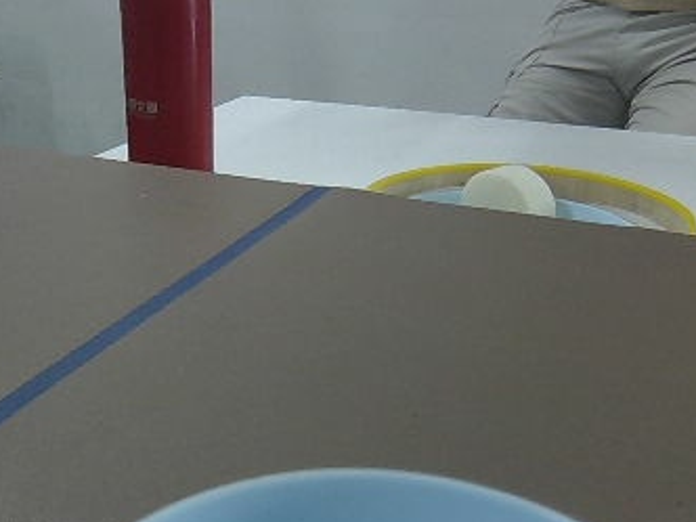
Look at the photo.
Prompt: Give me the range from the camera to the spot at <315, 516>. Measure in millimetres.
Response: Roughly 141 mm.

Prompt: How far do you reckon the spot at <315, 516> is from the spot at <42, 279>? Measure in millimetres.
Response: Roughly 308 mm.

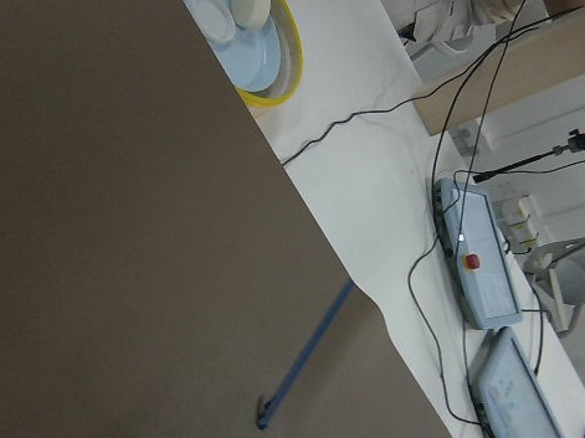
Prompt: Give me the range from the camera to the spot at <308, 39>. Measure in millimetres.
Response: Roughly 943 mm.

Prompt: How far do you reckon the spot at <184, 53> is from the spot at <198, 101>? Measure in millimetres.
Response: Roughly 48 mm.

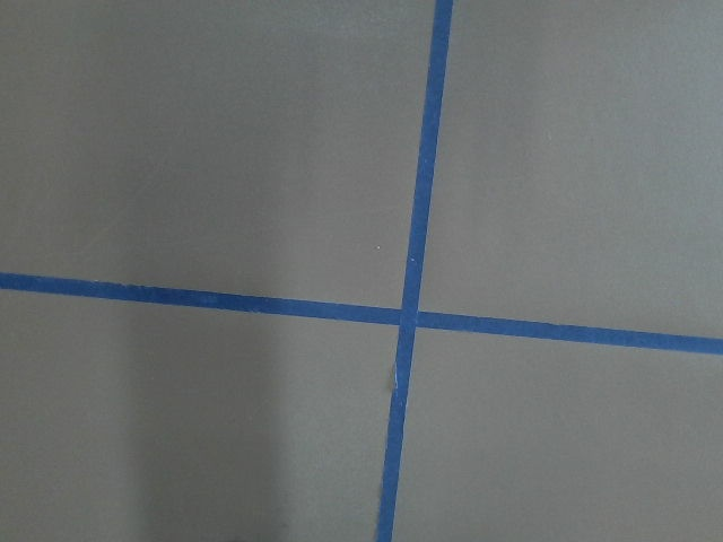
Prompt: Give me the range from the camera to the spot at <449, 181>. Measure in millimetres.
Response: Roughly 316 mm.

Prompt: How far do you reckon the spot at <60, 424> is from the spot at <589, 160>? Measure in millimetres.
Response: Roughly 365 mm.

